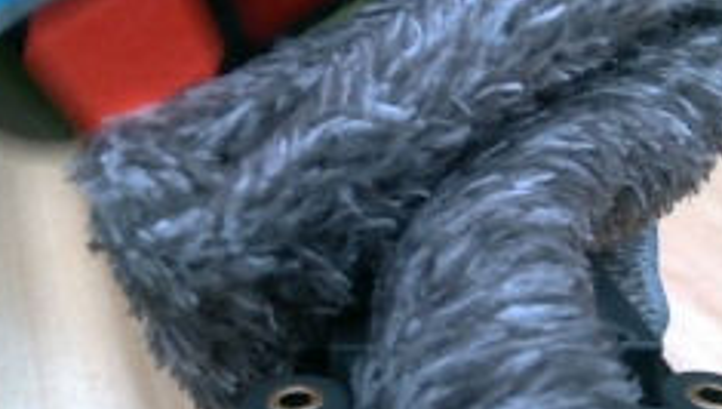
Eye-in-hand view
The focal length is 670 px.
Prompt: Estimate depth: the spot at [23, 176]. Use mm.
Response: It's roughly 261 mm from the lens.

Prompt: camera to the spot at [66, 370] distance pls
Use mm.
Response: Estimated at 201 mm.

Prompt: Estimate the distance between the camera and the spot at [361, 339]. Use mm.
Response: Looks like 84 mm.

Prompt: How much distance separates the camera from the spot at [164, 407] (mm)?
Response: Maybe 194 mm.

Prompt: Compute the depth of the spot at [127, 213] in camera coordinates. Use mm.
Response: Estimated at 90 mm.

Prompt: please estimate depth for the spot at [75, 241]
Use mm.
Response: About 238 mm.

